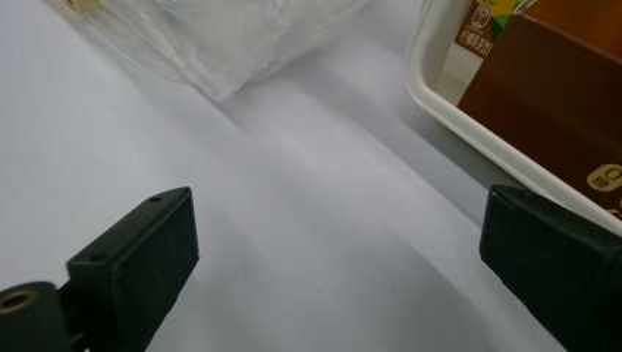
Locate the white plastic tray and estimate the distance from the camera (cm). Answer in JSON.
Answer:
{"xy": [470, 138], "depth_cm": 11.6}

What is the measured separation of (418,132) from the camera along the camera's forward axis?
5.74 inches

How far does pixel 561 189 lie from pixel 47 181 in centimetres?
18.1

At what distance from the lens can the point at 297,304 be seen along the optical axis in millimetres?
101

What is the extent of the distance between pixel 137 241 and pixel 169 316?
1.89 inches

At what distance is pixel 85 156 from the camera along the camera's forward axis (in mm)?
128

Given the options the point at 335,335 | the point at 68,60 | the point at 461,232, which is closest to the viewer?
the point at 335,335

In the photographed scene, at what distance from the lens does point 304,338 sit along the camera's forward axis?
0.096m

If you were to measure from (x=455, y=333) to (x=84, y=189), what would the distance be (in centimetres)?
13.9

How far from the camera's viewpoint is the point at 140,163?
0.128 meters

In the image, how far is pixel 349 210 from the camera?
12.1 cm

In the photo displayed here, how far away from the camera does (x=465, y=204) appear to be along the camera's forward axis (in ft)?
0.413

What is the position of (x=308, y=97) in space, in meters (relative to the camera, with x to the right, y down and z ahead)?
(-0.001, -0.038, 0.155)

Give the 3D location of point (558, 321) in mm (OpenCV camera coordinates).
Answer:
(51, 30, 65)

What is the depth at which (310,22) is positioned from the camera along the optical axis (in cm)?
14.9

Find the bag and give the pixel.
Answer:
(220, 44)

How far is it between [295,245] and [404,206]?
45mm

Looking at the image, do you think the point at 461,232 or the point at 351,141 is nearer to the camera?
the point at 461,232

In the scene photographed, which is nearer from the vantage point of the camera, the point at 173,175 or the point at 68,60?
the point at 173,175
